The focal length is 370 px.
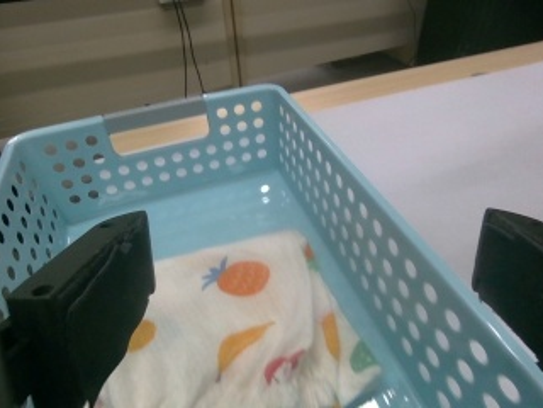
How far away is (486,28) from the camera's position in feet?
4.409

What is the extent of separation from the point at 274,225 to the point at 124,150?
24.2 centimetres

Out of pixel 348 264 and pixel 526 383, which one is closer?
pixel 526 383

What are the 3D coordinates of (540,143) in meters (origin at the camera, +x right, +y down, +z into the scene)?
(0.278, -0.062, 0.374)

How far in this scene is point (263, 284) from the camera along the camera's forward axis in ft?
0.800

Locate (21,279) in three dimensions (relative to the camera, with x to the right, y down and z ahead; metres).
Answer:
(-0.149, 0.045, 0.219)

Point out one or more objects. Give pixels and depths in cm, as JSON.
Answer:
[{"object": "folded white fruit-print cloth", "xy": [240, 332], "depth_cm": 21.9}]

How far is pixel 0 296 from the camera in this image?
0.194m

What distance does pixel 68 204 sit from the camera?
308mm

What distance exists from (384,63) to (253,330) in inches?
88.90

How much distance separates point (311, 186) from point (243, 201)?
0.241 feet

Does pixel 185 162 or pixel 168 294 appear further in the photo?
pixel 185 162

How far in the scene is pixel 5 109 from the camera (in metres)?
1.243

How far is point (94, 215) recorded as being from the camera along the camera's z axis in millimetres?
321

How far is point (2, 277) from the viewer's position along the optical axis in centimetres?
20.2

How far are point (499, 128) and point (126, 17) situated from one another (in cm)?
122.4

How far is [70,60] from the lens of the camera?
48.44 inches

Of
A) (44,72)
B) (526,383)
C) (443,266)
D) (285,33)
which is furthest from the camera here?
(285,33)
